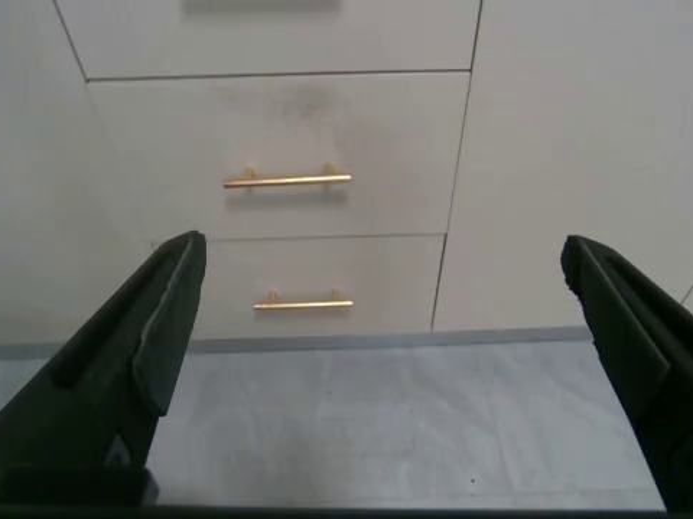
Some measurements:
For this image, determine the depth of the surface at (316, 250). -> Approximately 0.696 meters
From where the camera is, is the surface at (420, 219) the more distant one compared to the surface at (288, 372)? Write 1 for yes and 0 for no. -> 0
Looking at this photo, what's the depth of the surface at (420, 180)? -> Approximately 0.616 meters
